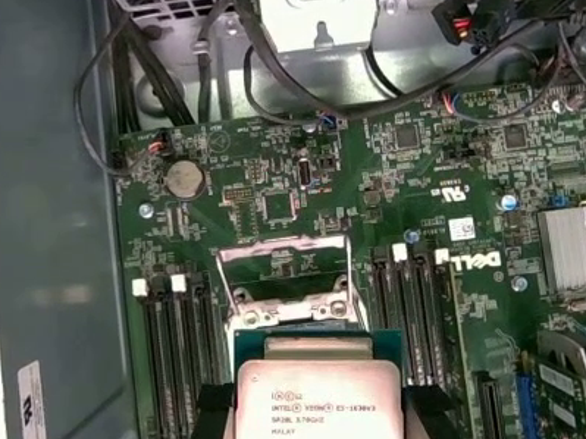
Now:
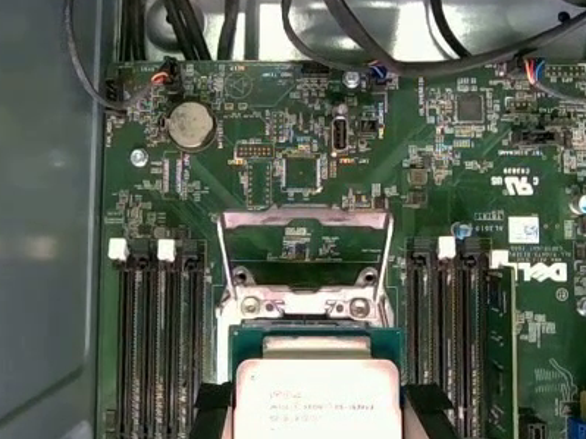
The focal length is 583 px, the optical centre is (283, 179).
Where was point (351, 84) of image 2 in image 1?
[310, 129]
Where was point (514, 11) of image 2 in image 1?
[435, 50]
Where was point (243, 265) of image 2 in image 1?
[241, 286]
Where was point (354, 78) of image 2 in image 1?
[311, 125]
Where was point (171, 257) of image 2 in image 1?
[183, 288]
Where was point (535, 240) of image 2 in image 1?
[472, 235]
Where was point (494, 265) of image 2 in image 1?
[438, 261]
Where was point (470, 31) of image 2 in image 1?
[401, 72]
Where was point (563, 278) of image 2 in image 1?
[498, 263]
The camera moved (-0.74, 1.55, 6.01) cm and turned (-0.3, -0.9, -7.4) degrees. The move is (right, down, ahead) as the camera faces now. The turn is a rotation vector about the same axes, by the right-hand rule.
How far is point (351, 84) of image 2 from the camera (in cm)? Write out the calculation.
Match in image 1: (310, 129)
Lens distortion: small
Corrected for the turn = (310, 129) rotated by (0.3, 0.9, 7.4) degrees = (326, 130)
Disparity in y = 130 − 84 = 46 px
Pixels from centre = 130 − 179 = -49 px
Depth = (focal length × move down − pixels from centre × move ahead) / disparity = (583 × 1.55 − (-49) × 6.01) / 46 = (903.65 − (-294.49)) / 46 = 1198.14 / 46 = 26.0 cm
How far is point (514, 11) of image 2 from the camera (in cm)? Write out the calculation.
Match in image 1: (435, 50)
Lens distortion: small
Corrected for the turn = (435, 50) rotated by (0.3, 0.9, 7.4) degrees = (461, 68)
Disparity in y = 68 − 11 = 57 px
Pixels from centre = 68 − 179 = -111 px
Depth = (focal length × move down − pixels from centre × move ahead) / disparity = (583 × 1.55 − (-111) × 6.01) / 57 = (903.65 − (-667.11)) / 57 = 1570.76 / 57 = 27.6 cm
